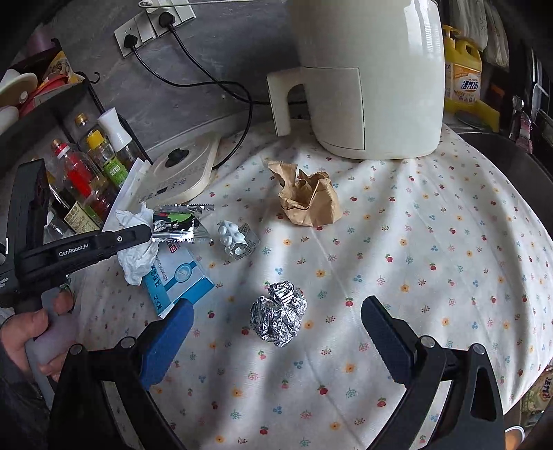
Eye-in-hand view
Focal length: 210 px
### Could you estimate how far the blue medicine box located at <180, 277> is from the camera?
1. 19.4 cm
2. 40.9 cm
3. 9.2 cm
1

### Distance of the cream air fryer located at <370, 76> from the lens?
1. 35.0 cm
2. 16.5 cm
2

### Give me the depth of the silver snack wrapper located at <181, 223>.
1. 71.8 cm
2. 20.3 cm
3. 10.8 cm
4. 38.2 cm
2

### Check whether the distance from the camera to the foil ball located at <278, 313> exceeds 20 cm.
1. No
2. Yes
1

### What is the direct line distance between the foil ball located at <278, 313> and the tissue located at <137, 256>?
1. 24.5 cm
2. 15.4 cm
2

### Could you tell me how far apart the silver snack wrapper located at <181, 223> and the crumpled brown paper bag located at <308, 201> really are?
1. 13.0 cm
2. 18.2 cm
1

